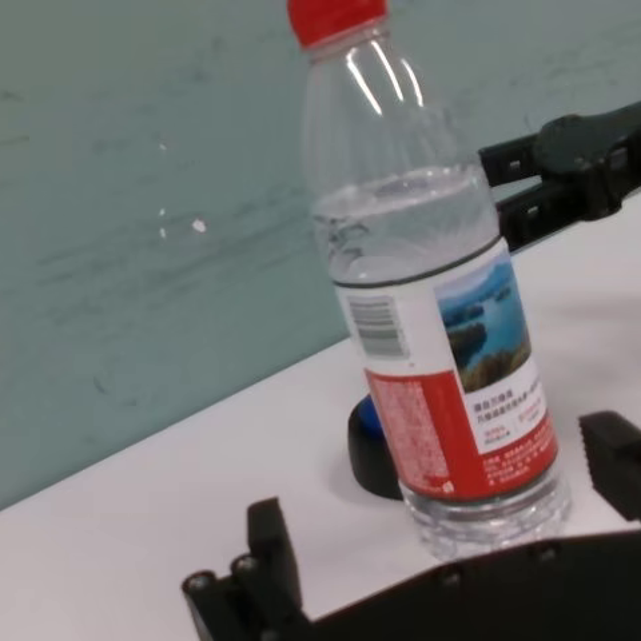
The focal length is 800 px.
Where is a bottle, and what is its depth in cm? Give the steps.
Position in the image: (410, 241)
Edge pixels: (338, 293), (504, 242)
Size in the image = sqrt((504 - 338)^2 + (293 - 242)^2) = 174 px
Real size: about 6.1 cm
Depth = focal length * real size / size in the image = 800 * 6.1 / 174 = 28.0 cm
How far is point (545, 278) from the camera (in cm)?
60.4
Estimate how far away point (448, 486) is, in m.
0.30
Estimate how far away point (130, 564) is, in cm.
41.3
